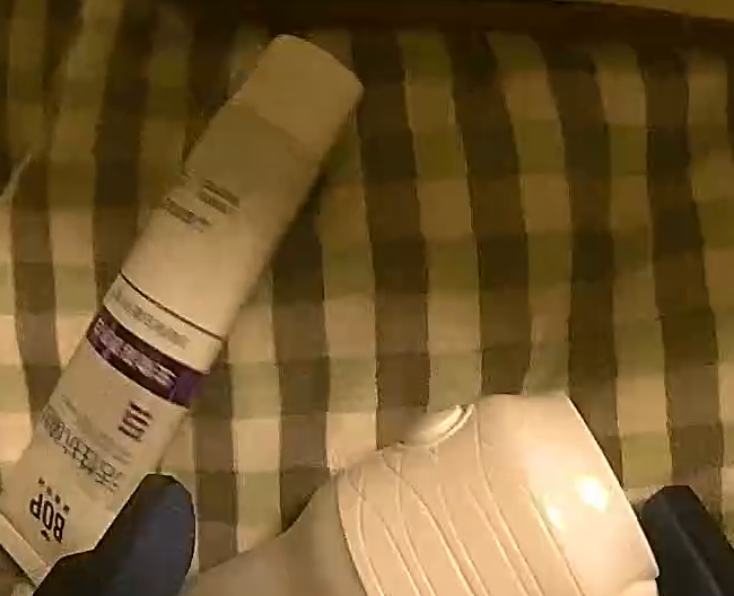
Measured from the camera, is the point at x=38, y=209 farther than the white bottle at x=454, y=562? Yes
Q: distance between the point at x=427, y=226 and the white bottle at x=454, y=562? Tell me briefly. It's about 2.4 in.
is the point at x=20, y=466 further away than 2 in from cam Yes
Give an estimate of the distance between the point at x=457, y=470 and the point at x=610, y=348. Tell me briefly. That's roughly 1.6 in.
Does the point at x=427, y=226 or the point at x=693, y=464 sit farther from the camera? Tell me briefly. The point at x=427, y=226 is deeper.
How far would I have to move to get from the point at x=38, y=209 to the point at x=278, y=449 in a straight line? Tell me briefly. About 2.9 in.
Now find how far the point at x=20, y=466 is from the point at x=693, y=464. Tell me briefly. Straight line: 4.8 in.
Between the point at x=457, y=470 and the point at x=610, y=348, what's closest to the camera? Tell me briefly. The point at x=457, y=470, I think.
